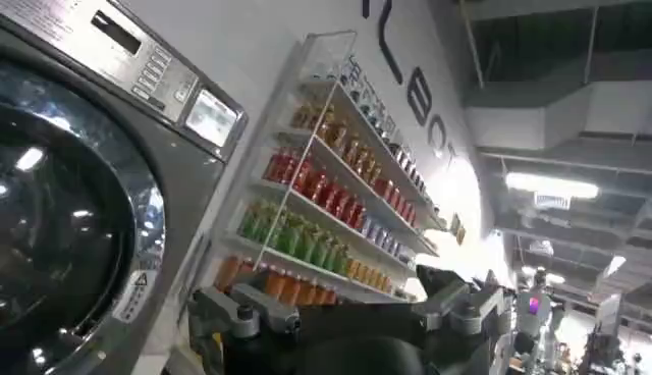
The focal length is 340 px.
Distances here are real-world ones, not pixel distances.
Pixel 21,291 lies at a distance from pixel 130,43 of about 46.6 cm.
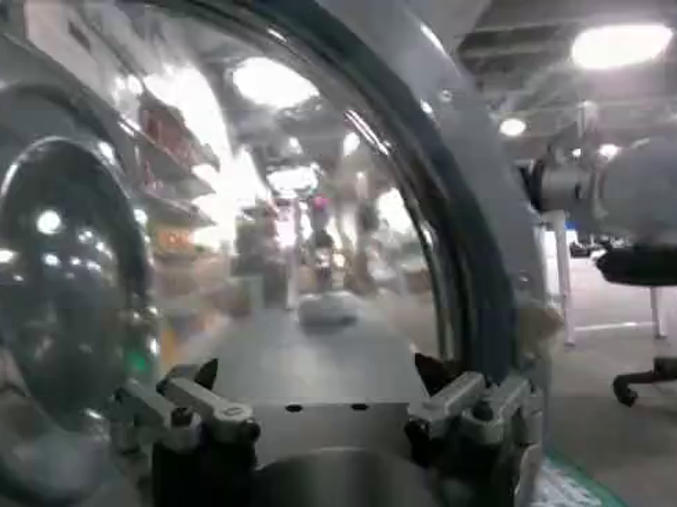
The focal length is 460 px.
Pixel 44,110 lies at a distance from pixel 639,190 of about 73.2 cm.
